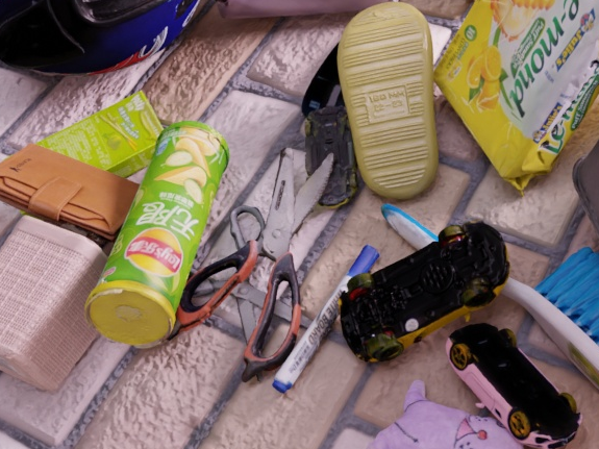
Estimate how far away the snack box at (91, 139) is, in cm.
96.6
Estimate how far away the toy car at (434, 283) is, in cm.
76.6
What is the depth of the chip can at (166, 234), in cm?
84.0
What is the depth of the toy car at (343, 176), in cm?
90.7
